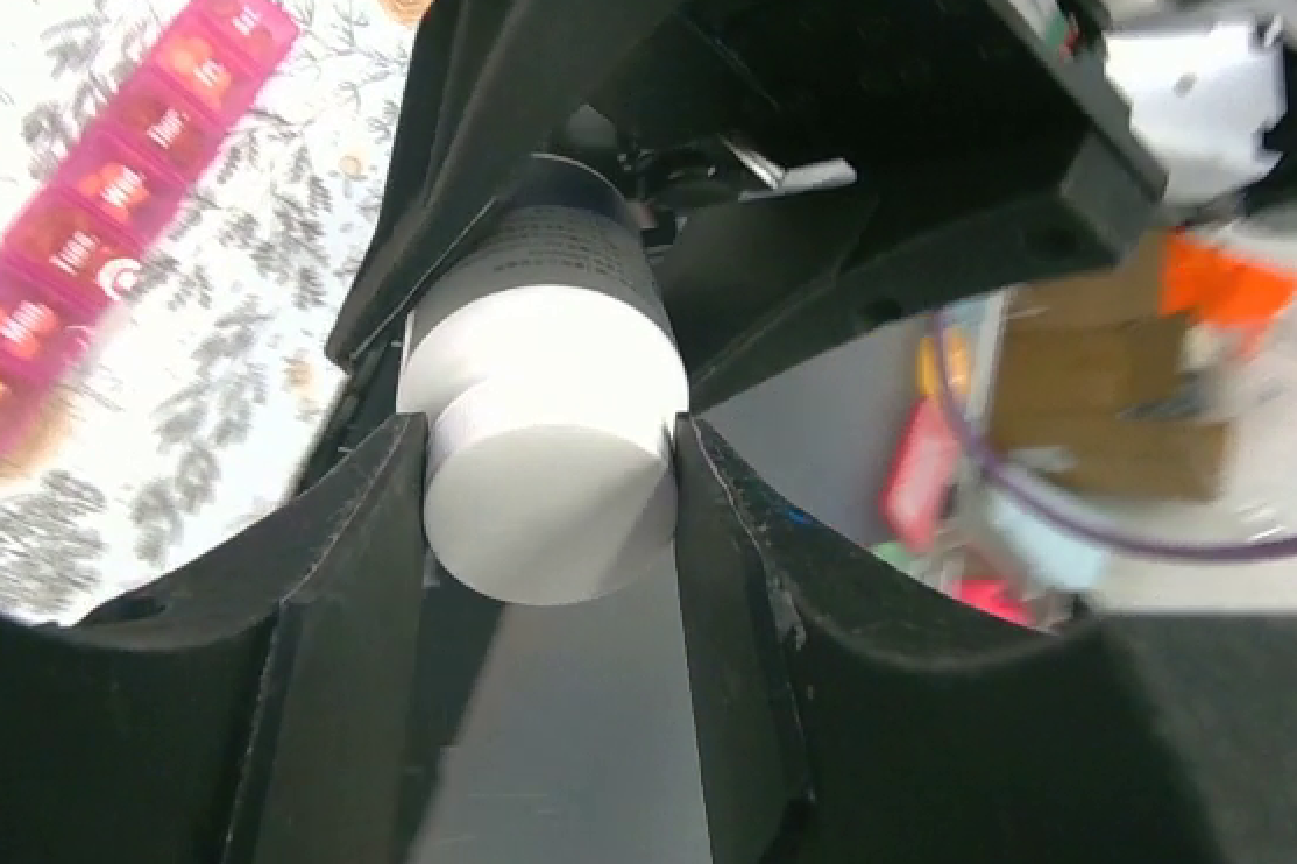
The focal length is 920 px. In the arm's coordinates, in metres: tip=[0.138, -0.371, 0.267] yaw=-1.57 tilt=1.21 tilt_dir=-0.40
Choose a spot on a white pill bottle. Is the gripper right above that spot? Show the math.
White pill bottle: pixel (546, 376)
Going straight down, the gripper lands at: (553, 437)
Error right in the image ≈ -0.014 m
Error up in the image ≈ 0.008 m
Image right, in the arm's axes = (cos(yaw), sin(yaw)) = (cos(-1.57), sin(-1.57)) = (0.001, -1.000)
Image up, in the arm's axes = (-sin(yaw), cos(yaw)) = (1.000, 0.001)
Move = error right * image right + error up * image up = -0.014 * (0.001, -1.000) + 0.008 * (1.000, 0.001) = (0.008, 0.014) m
Target = tip + move = (0.138, -0.371) + (0.008, 0.014) = (0.146, -0.357) m
Length of the move = sqrt(0.008^2 + 0.014^2) = 0.016 m
Lined up (within 0.02 m)? 0.016 < 0.02, so yes
